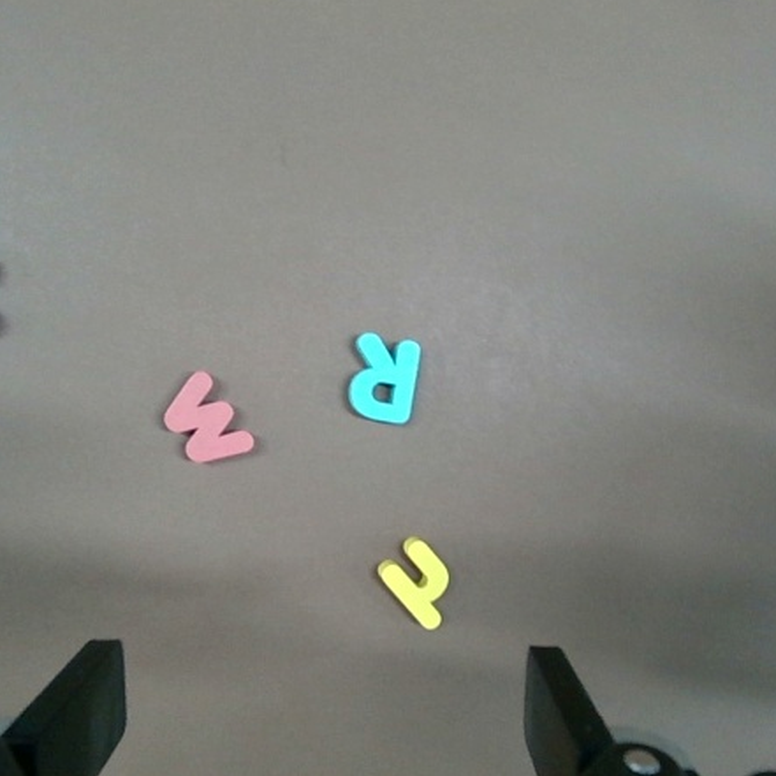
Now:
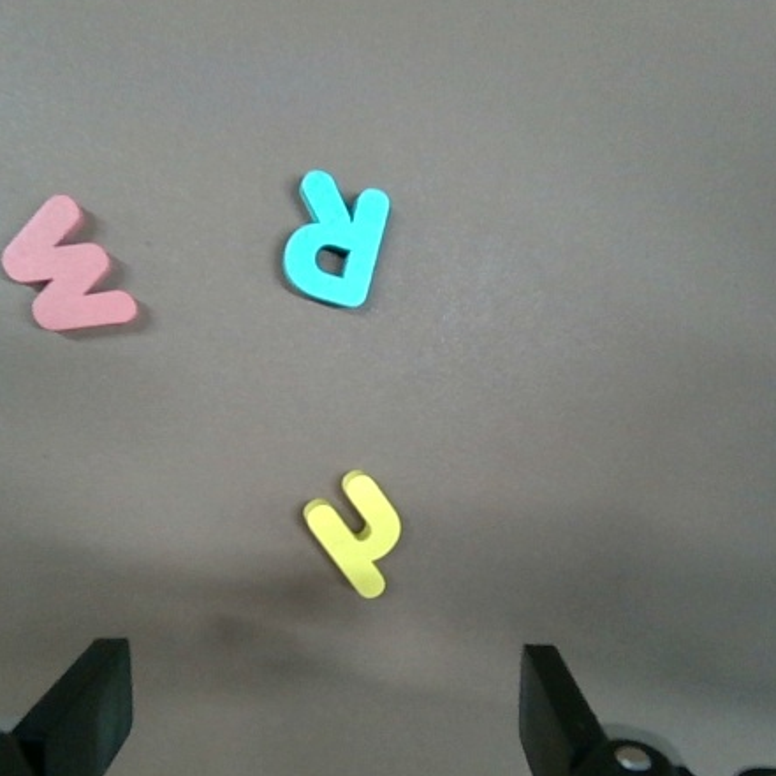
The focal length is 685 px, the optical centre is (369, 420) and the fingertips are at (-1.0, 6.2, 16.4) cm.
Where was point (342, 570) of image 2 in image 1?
[409, 610]
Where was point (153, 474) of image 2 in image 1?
[271, 553]
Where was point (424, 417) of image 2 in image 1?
[459, 494]
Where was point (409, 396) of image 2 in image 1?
[446, 480]
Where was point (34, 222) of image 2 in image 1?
[183, 391]
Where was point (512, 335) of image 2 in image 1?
[517, 427]
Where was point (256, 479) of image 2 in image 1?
[342, 550]
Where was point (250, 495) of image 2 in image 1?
[338, 562]
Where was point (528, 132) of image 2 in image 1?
[514, 283]
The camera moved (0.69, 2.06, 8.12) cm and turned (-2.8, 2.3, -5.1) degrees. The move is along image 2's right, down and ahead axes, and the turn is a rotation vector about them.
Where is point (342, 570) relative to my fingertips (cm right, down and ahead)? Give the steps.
Same point in image 1: (409, 610)
Lens distortion: small
Corrected for the turn = (409, 610) rotated by (2.8, -2.3, 5.1) degrees = (366, 576)
Parallax in x = 366 - 342 = 24 px
Pixels from centre = 366 - 369 = -3 px
Depth = (focal length * move right - pixels from centre * move ahead) / parallax = (685 * 0.69 - (-3) * 8.12) / 24 = (472.65 - (-24.36)) / 24 = 497.01 / 24 = 20.7 cm
Right of the camera = (x - centre x) * depth / focal length = (342 - 369) * 20.7 / 685 = -0.8 cm
Down from the camera = (y - centre y) * depth / focal length = (570 - 420) * 20.7 / 685 = 4.5 cm
Offset = (right, down, depth) - fingertips = (-0.8, 4.5, 20.7) - (-1.0, 6.2, 16.4) = (0.2, -1.7, 4.3) cm
Between the fingers? no
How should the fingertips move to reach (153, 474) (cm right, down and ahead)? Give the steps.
Same point in image 1: (271, 553)
Lens distortion: small
Corrected for the turn = (271, 553) rotated by (2.8, -2.3, 5.1) degrees = (234, 509)
Parallax in x = 234 - 153 = 81 px
Pixels from centre = 234 - 369 = -135 px
Depth = (focal length * move right - pixels from centre * move ahead) / parallax = (685 * 0.69 - (-135) * 8.12) / 81 = (472.65 - (-1096.2)) / 81 = 1568.85 / 81 = 19.4 cm
Right of the camera = (x - centre x) * depth / focal length = (153 - 369) * 19.4 / 685 = -6.1 cm
Down from the camera = (y - centre y) * depth / focal length = (474 - 420) * 19.4 / 685 = 1.5 cm
Offset = (right, down, depth) - fingertips = (-6.1, 1.5, 19.4) - (-1.0, 6.2, 16.4) = (-5.1, -4.7, 3.0) cm
Between the fingers? no
